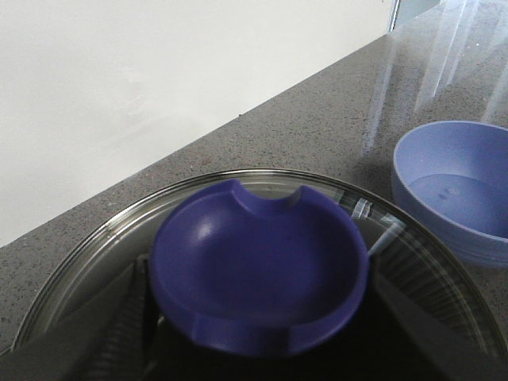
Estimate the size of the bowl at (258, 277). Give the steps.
Real size ≈ 5.4 cm
Edges: (150, 259), (366, 279)
Size in the image = √((366 − 150)² + (279 − 259)²) = 217 px
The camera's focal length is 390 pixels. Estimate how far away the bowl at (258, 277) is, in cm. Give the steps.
Distance from the camera = focal length × real size / size in the image = 390 × 5.4 / 217 = 9.7 cm
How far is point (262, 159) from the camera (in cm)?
44.3
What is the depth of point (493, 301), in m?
0.315
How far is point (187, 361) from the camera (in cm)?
11.2
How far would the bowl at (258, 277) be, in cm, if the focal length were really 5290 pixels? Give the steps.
Distance from the camera = focal length × real size / size in the image = 5290 × 5.4 / 217 = 131.6 cm
